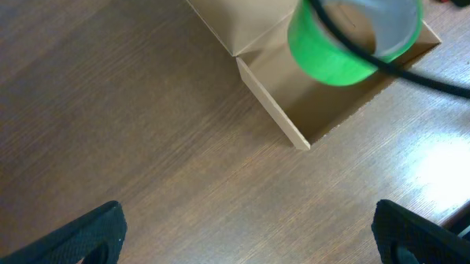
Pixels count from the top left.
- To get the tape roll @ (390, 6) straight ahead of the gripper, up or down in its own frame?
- Up.
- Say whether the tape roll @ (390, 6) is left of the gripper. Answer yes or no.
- No.
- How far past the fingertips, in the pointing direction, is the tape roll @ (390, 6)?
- 14.7 cm.
